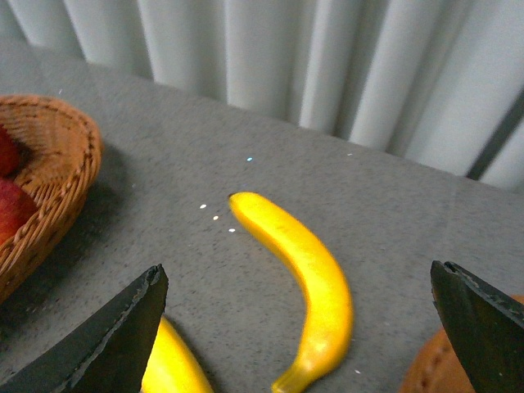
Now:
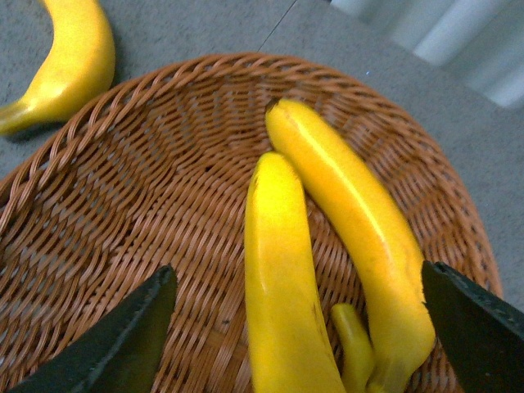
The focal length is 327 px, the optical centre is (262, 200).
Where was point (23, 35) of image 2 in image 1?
[263, 281]
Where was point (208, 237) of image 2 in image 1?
out of view
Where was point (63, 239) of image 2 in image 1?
out of view
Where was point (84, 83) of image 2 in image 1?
[343, 335]
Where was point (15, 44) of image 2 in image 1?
[261, 291]
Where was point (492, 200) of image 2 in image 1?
out of view
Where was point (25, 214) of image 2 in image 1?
out of view
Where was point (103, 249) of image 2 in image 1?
out of view
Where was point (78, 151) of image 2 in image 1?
out of view
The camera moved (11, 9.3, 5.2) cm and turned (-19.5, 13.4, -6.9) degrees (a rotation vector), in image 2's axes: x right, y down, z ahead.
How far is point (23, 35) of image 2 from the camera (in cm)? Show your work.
Same point in image 1: (263, 281)
Lens distortion: small
Corrected for the turn = (263, 281) rotated by (19.5, -13.4, 6.9) degrees = (182, 163)
Shift in x = 182 - 23 = 159 px
Pixels from centre = 182 - 262 = -80 px
Depth = (focal length · move right - pixels from centre · move ahead) / shift = (327 · 11 - (-80) · 5.2) / 159 = (3597 - (-416)) / 159 = 4013 / 159 = 25.2 cm
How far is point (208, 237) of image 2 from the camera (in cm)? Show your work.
Same point in image 1: out of view, so can't triangulate
Estimated depth ≈ 21.1 cm
